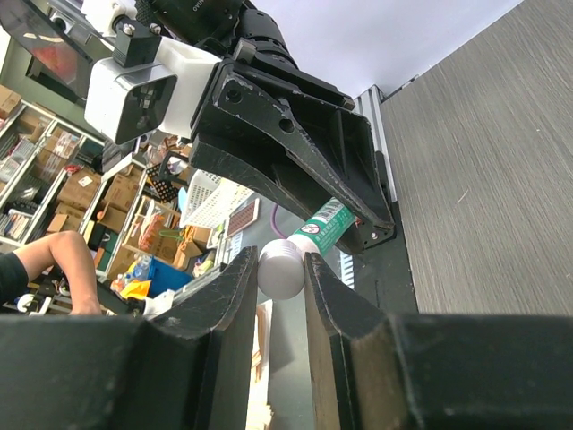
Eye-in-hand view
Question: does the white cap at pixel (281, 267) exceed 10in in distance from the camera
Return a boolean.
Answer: false

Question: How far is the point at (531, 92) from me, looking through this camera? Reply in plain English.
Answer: Close to 19.4in.

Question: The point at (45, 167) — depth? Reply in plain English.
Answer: Depth: 158.3in.

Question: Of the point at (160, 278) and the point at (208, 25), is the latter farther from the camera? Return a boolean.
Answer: false

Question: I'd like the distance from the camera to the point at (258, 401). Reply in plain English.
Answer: I'd estimate 24.2in.

